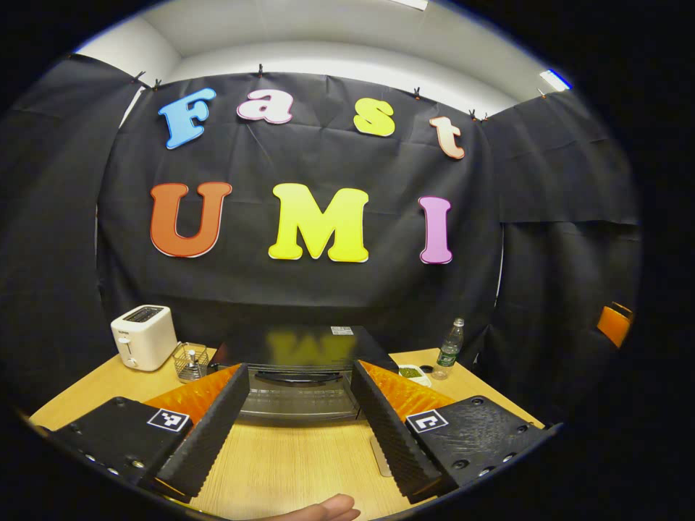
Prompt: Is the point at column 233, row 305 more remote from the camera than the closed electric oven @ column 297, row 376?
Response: yes

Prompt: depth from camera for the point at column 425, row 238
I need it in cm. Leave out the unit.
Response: 83.3

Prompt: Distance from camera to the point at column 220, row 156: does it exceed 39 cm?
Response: yes

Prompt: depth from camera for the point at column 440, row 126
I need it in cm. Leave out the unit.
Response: 87.8

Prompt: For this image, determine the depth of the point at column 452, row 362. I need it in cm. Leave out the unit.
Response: 54.2

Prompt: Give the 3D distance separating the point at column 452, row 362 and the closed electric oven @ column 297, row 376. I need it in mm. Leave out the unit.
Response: 458

